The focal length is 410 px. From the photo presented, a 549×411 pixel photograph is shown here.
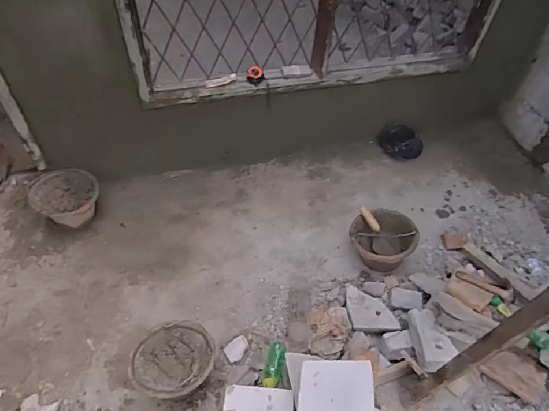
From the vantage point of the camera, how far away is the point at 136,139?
6.286 feet

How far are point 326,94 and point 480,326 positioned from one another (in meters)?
1.275

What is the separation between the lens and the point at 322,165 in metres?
2.233

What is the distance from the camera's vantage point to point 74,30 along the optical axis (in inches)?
58.94

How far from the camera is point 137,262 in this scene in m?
1.767

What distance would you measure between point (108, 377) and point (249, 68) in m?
1.369

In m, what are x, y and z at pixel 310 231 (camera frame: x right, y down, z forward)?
(0.168, 0.122, 1.903)

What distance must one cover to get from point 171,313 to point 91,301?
1.088ft

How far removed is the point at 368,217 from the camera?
176.0 centimetres

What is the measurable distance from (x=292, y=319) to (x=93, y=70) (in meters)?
1.248

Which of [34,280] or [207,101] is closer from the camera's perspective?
[34,280]

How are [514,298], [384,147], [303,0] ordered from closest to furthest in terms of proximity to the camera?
[514,298] < [303,0] < [384,147]

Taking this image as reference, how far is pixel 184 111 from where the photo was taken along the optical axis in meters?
1.908

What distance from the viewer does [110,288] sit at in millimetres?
1649

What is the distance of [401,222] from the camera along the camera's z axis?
1.703 meters

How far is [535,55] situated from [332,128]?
123.3 centimetres

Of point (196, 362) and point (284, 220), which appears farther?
point (284, 220)

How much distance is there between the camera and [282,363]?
139.2 centimetres

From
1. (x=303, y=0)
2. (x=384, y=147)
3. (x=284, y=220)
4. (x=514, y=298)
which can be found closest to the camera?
(x=514, y=298)

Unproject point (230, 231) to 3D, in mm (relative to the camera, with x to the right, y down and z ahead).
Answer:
(-196, 116, 1807)

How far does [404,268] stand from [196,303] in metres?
0.930

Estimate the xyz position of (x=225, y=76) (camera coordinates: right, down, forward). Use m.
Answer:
(-0.222, -0.587, 1.858)
